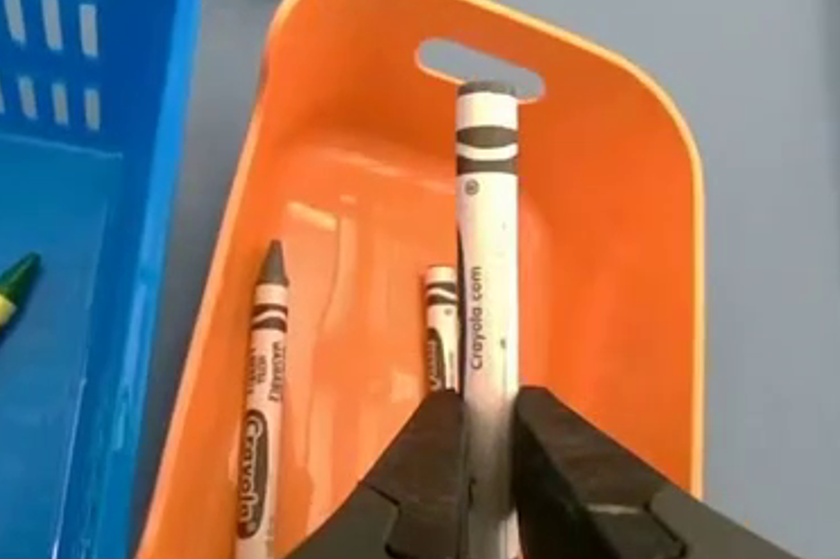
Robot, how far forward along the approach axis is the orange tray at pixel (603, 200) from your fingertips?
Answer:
Roughly 9.7 centimeters.
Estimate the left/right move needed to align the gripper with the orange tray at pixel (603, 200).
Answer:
Looks like 3.8 centimeters right.
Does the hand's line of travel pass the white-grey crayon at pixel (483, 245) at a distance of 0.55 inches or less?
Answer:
No
